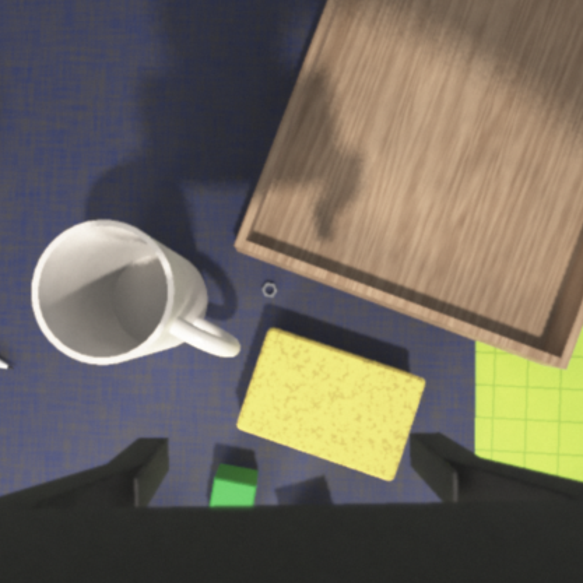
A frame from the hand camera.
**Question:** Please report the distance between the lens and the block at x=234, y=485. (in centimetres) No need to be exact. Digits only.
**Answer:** 29

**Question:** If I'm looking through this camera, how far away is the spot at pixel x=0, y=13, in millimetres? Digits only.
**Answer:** 331

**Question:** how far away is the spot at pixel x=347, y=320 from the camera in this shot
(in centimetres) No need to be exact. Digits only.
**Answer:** 33

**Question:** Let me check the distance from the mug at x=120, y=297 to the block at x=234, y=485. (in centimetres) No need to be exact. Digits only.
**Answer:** 16

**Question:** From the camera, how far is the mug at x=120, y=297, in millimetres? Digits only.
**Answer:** 317

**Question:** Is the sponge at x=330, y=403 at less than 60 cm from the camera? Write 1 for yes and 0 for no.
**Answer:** 1

